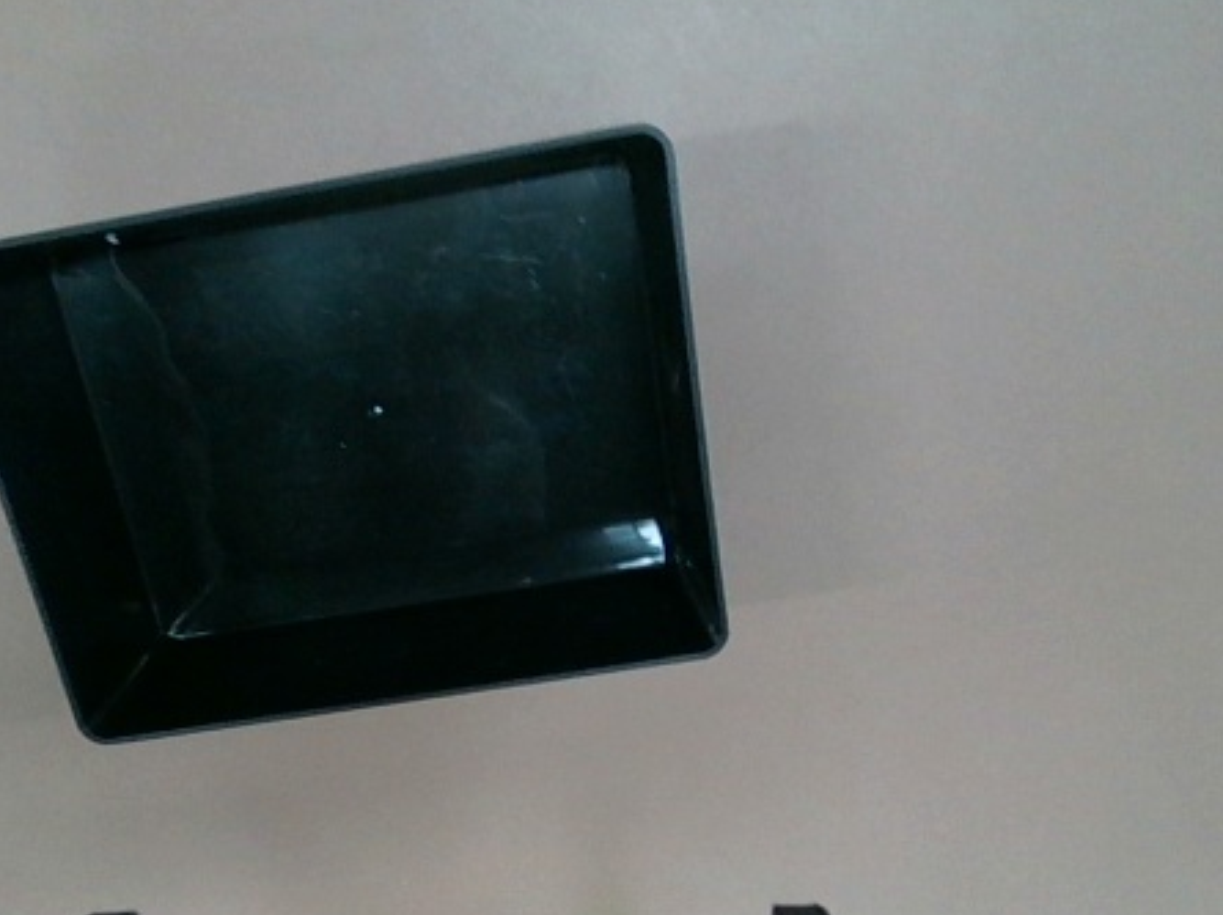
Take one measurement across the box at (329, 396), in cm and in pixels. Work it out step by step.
Actual span ≈ 25.8 cm
Opposite edges: (295, 191), (380, 700)
Span in pixels = √((380 - 295)² + (700 - 191)²) = 516 px
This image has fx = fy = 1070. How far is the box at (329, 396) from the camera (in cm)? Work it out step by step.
Depth = focal length · actual span / span in pixels = 1070 · 25.8 / 516 = 53.5 cm
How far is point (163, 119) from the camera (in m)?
0.530
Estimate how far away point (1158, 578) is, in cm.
59.8
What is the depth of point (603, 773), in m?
0.652
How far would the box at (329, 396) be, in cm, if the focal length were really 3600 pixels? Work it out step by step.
Depth = focal length · actual span / span in pixels = 3600 · 25.8 / 516 = 180.0 cm
